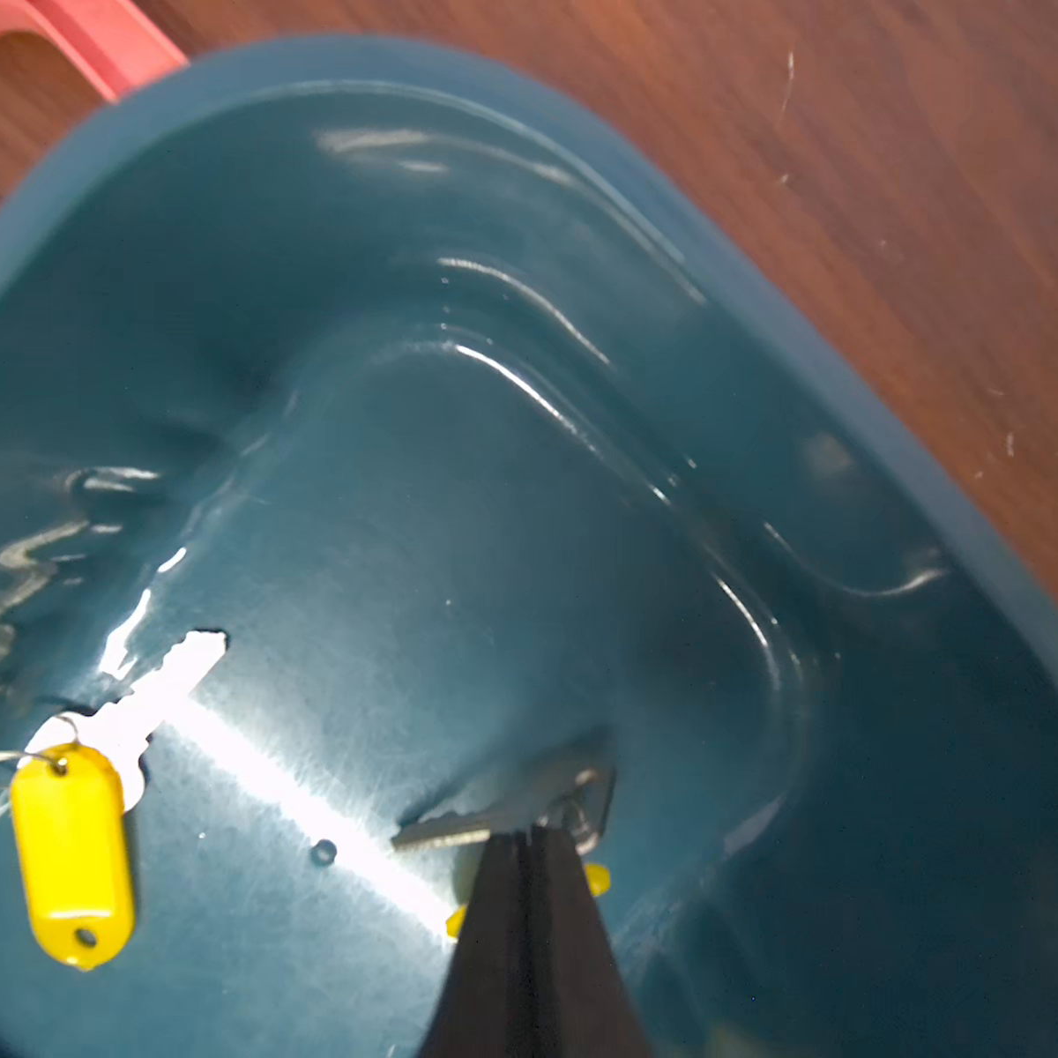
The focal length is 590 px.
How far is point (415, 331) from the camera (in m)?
0.12
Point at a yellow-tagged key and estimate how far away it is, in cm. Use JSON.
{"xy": [67, 795], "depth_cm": 12.7}
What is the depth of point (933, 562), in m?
0.08
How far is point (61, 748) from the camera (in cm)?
12.8
